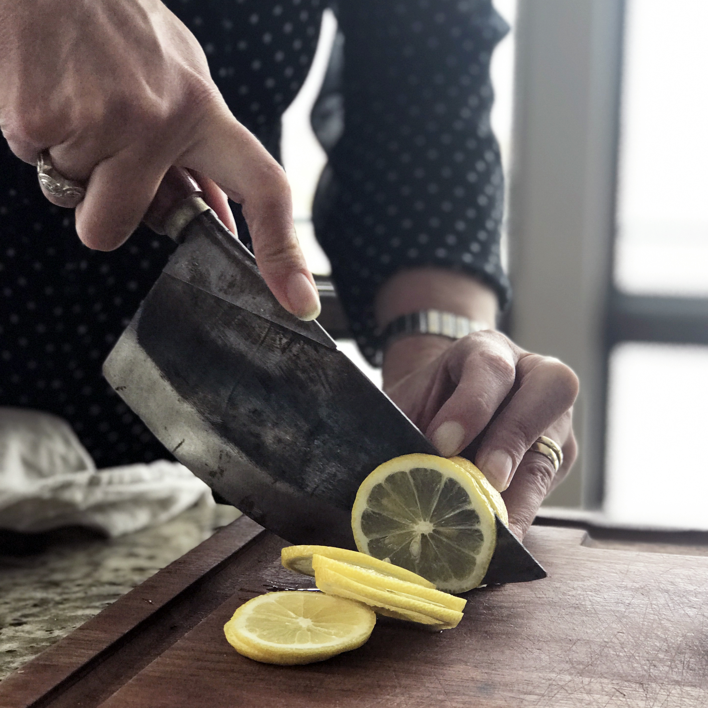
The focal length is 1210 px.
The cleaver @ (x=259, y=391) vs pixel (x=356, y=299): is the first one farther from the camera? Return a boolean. False
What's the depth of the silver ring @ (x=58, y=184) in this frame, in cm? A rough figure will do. 44 centimetres.
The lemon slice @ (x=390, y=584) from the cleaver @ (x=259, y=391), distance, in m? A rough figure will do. 0.10 metres.
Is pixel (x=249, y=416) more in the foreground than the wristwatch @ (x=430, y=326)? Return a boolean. True
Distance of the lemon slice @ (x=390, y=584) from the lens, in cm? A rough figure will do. 42 centimetres.
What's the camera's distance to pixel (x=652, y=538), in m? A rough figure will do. 0.57 metres.
